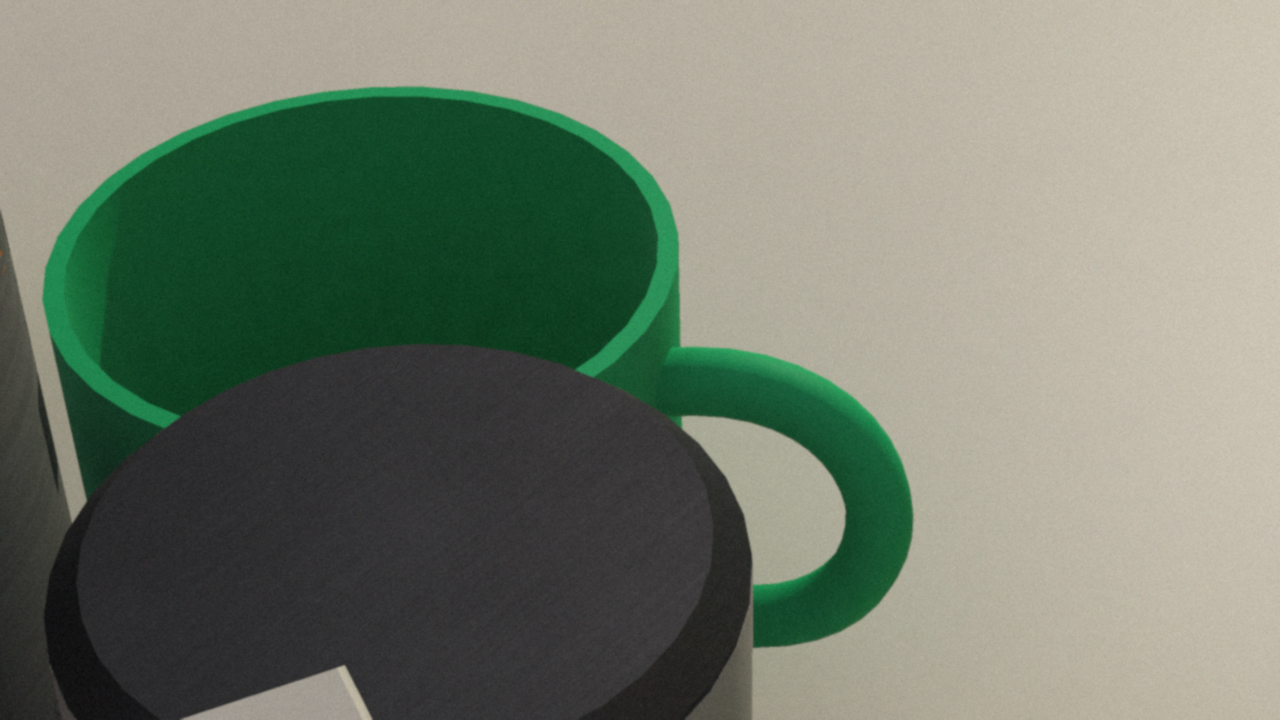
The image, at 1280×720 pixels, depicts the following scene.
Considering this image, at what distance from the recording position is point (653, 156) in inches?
20.00

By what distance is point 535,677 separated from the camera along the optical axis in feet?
0.76

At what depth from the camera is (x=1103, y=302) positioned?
1.519 feet

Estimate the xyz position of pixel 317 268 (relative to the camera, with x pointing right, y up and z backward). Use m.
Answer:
(-0.054, 0.015, -0.399)

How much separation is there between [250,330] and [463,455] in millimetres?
148

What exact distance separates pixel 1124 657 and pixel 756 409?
8.9cm

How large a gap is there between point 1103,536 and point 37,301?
0.694 ft

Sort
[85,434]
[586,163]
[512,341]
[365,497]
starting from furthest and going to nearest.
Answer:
1. [512,341]
2. [586,163]
3. [85,434]
4. [365,497]

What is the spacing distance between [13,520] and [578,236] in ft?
0.42

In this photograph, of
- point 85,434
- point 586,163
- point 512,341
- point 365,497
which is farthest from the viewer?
point 512,341

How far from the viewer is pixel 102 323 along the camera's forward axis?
365mm

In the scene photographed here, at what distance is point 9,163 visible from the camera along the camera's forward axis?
51.2cm

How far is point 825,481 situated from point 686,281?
65mm

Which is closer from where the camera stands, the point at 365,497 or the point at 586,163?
the point at 365,497

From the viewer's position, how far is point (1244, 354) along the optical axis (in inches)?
17.67

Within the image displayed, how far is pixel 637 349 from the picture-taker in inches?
13.02

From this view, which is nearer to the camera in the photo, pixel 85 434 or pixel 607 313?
pixel 85 434

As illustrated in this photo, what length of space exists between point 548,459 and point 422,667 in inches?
1.31

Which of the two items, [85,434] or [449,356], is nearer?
[449,356]

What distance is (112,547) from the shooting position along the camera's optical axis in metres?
0.25

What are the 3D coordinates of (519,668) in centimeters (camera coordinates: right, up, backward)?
(-1.2, -3.0, -23.4)

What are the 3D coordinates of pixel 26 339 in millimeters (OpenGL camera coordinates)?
(-73, 2, -285)

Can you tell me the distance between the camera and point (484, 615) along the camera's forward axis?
24.0 centimetres
